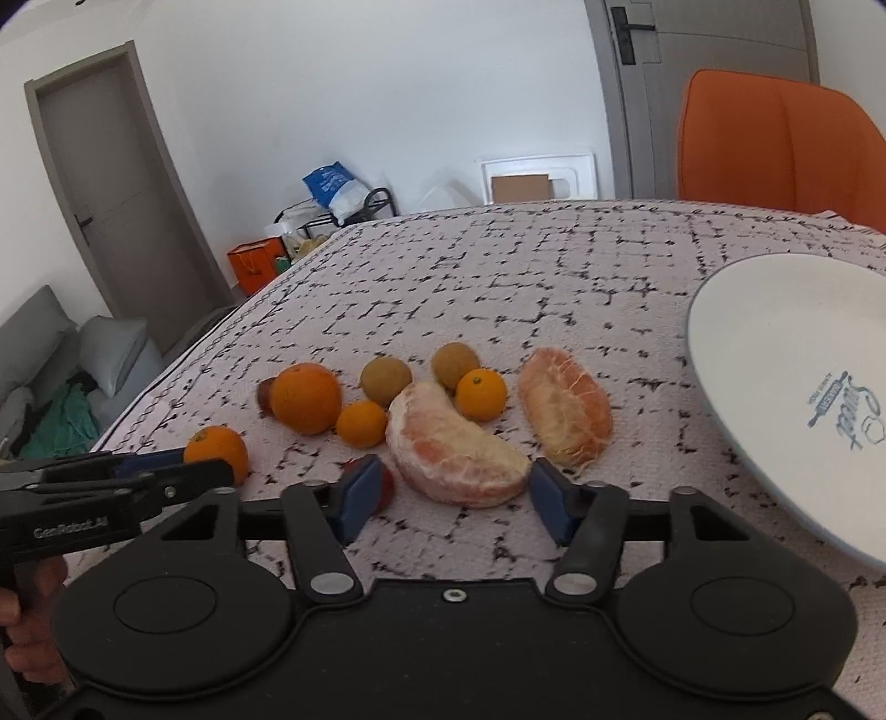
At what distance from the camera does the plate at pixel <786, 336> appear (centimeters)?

17.4cm

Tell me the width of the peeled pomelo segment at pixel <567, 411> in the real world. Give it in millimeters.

36mm

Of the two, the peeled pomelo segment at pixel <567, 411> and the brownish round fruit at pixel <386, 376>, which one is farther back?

The brownish round fruit

